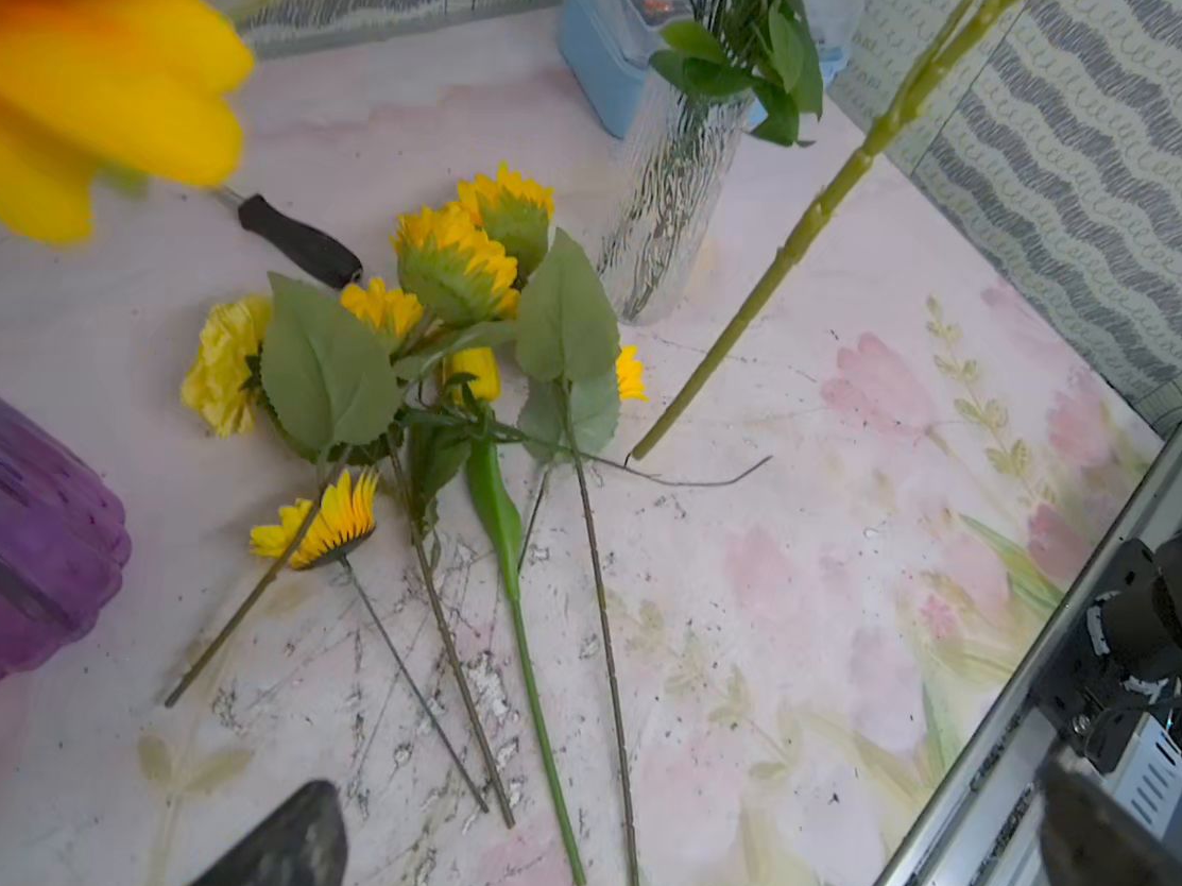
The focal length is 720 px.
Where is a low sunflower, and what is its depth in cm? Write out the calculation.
Location: (457, 269)
Opposite edges: (399, 276), (506, 253)
Apparent span = sqrt((506 - 399)**2 + (276 - 253)**2) = 109 px
Actual span ~ 6.4 cm
Depth = focal length * actual span / apparent span = 720 * 6.4 / 109 = 42.3 cm
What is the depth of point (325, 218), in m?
0.517
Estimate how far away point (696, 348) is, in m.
0.573
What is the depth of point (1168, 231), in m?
0.695
